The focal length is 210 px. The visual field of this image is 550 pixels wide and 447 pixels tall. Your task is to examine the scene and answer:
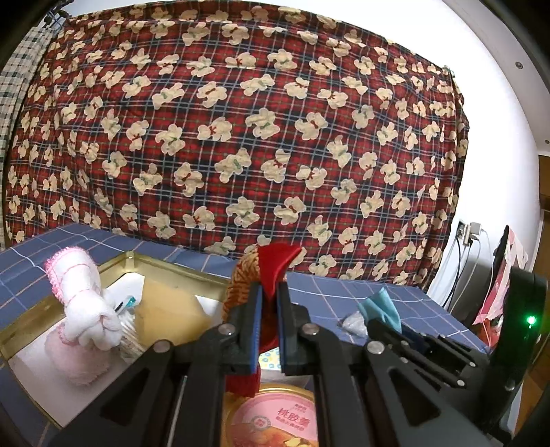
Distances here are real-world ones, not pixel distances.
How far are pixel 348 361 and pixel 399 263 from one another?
2.189ft

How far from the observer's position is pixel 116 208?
43.5cm

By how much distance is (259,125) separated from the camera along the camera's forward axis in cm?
41.7

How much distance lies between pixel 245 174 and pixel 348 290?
14.96 inches

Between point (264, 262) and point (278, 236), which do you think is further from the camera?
point (278, 236)

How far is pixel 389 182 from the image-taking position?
1.703ft

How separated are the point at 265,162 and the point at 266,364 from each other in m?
0.397

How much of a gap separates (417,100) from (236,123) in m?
0.599

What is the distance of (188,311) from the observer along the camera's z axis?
0.585 ft

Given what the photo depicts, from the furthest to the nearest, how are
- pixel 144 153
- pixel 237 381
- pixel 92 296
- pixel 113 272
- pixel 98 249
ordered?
pixel 144 153, pixel 98 249, pixel 113 272, pixel 92 296, pixel 237 381

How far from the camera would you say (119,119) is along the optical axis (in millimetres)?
359

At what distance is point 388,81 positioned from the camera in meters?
0.414

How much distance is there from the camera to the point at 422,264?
0.604 metres

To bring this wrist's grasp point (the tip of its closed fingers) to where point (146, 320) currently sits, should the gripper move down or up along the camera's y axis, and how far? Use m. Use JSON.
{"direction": "down", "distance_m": 0.036}

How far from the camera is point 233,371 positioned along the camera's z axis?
2.47 inches

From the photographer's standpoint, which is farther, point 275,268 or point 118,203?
point 118,203

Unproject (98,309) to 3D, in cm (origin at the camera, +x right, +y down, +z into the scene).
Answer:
(-14.1, 6.2, 12.3)

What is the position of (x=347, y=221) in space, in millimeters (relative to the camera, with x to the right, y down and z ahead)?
(210, -35, 536)

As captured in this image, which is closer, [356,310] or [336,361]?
[336,361]

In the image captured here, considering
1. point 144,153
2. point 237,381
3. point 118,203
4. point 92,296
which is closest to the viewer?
point 237,381

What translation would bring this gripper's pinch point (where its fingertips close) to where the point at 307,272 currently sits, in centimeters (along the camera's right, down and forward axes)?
(10.6, 6.6, 43.0)

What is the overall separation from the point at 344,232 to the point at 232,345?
521 mm

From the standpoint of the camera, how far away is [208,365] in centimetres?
5.6

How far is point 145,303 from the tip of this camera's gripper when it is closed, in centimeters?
11.2

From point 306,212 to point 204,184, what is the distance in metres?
0.249

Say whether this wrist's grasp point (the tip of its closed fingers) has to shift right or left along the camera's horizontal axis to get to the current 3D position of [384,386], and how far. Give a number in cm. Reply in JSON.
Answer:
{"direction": "right", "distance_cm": 3.4}

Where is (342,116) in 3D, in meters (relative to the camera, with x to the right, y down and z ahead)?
(0.178, -0.286, 0.428)
